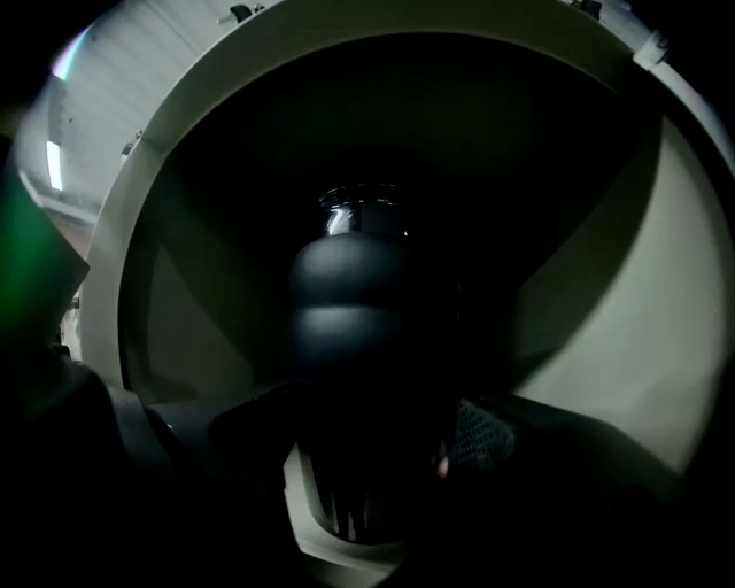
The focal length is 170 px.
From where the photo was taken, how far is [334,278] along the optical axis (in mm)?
75

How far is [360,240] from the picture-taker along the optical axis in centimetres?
7.3

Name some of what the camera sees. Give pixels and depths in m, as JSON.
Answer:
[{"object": "black ribbed container", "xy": [365, 300], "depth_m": 0.072}]

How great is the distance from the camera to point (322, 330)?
76 mm

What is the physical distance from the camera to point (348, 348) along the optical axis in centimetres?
7.1

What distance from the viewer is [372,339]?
70mm

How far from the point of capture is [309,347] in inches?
3.13

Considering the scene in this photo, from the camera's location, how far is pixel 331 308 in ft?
0.248
